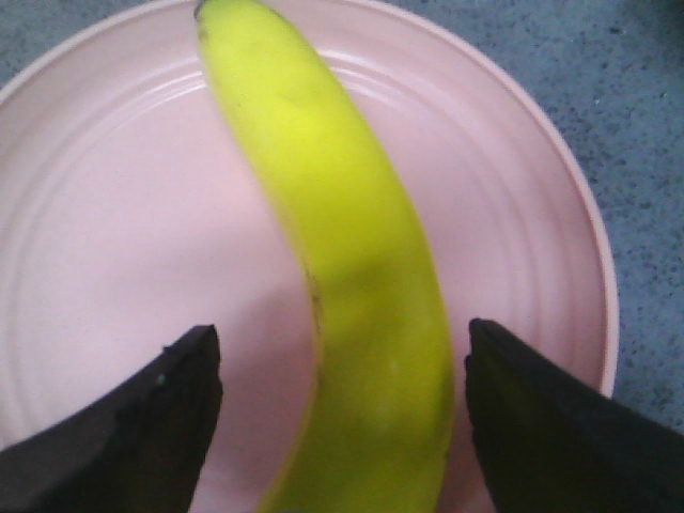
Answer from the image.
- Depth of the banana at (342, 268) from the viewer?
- 12.6 centimeters.
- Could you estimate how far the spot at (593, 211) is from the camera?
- 15.3 centimeters.
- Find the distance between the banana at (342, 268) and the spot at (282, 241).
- 5.2 centimeters.
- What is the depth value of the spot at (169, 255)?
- 17.0 centimeters.
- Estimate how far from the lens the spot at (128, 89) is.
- 18.4 centimeters.
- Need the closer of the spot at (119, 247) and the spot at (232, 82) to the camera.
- The spot at (232, 82).
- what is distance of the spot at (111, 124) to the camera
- 18.1 centimeters.
